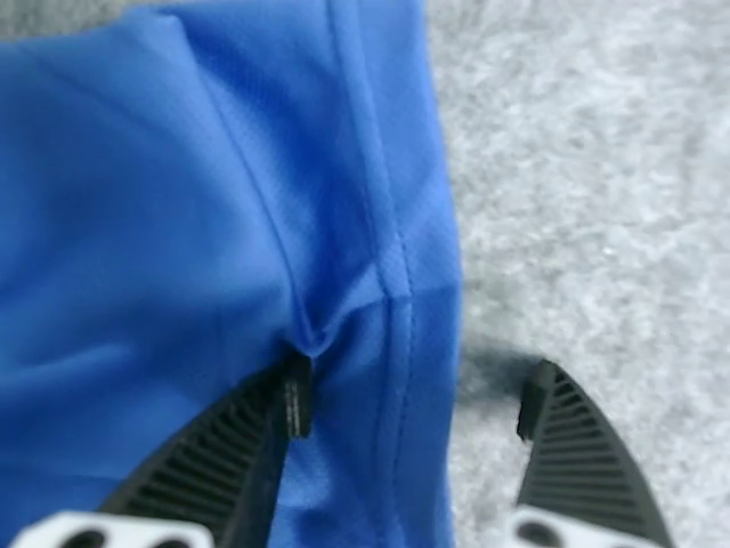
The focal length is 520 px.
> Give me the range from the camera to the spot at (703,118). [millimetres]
About 119 millimetres from the camera.
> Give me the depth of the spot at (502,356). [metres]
Depth: 0.13 metres.
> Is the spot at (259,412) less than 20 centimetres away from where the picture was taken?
Yep.
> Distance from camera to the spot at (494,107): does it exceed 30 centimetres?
Nope.
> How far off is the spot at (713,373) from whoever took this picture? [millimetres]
123 millimetres.
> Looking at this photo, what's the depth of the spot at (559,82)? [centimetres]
Roughly 12 centimetres from the viewpoint.
